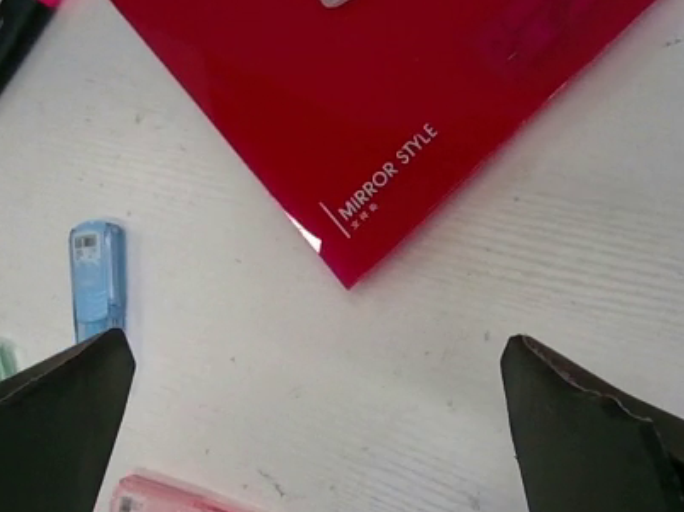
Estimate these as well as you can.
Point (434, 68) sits 0.285 m from the camera.
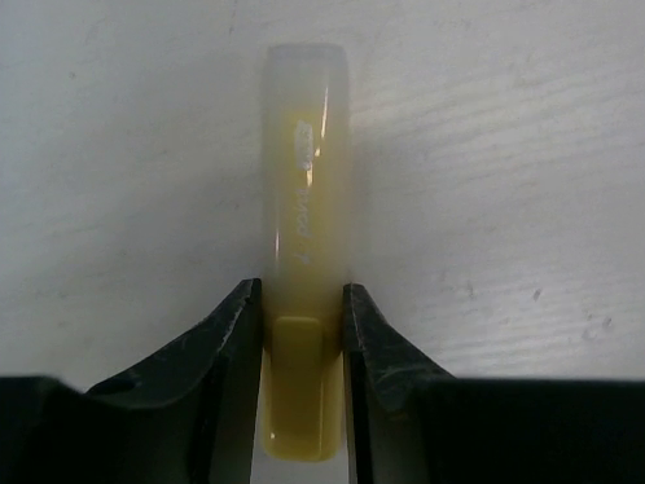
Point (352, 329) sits 0.106 m from the camera.
